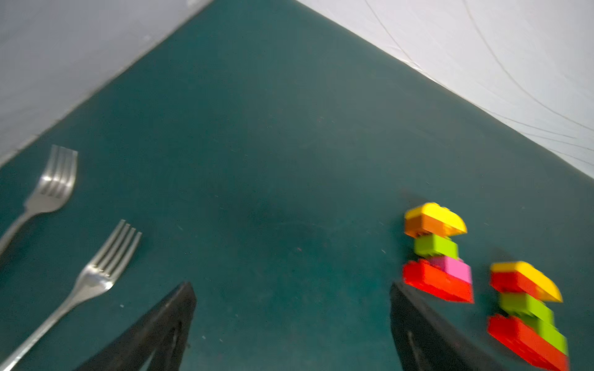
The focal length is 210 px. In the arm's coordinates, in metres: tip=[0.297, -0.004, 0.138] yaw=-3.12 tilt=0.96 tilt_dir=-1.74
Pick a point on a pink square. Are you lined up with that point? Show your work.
Pink square: pixel (452, 266)
Going straight down, the gripper lands at: (261, 294)
Error right in the picture ~ 0.203 m
Error up in the picture ~ 0.024 m
Picture right, in the arm's axes = (cos(yaw), sin(yaw)) = (cos(-3.12), sin(-3.12)) = (-1.000, -0.022)
Picture up, in the arm's axes = (-sin(yaw), cos(yaw)) = (0.022, -1.000)
Move = error right * picture right + error up * picture up = 0.203 * (-1.000, -0.022) + 0.024 * (0.022, -1.000) = (-0.202, -0.028) m
Goal = tip + move = (0.297, -0.004) + (-0.202, -0.028) = (0.095, -0.032) m
Length of the move = sqrt((-0.202)**2 + (-0.028)**2) = 0.204 m
Lined up (within 0.02 m)? 0.204 >= 0.02, so no
